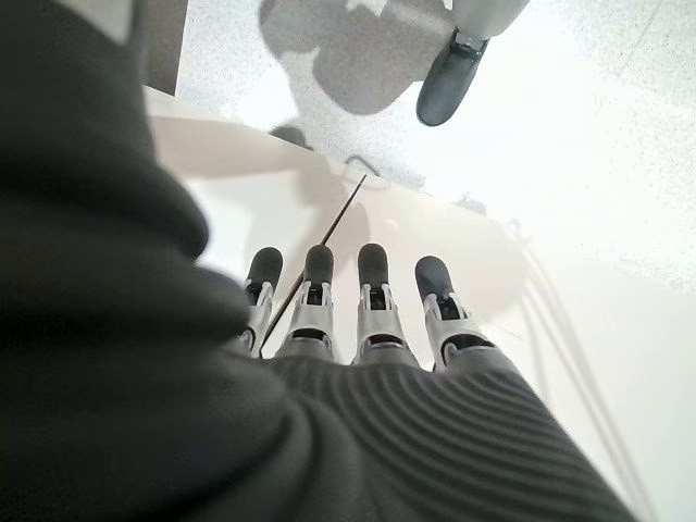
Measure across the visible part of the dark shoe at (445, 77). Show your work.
True span ≈ 6.3 cm
Edges: (430, 70), (468, 88)
Span in the image = √((468 - 430)² + (88 - 70)²) = 42 px
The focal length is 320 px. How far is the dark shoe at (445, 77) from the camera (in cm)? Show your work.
Distance = focal length · true span / span in the image = 320 · 6.3 / 42 = 48.0 cm
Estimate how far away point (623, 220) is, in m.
0.527
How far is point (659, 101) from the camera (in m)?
0.472
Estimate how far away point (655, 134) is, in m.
0.486
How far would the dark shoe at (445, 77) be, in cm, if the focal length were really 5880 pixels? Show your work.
Distance = focal length · true span / span in the image = 5880 · 6.3 / 42 = 882.0 cm
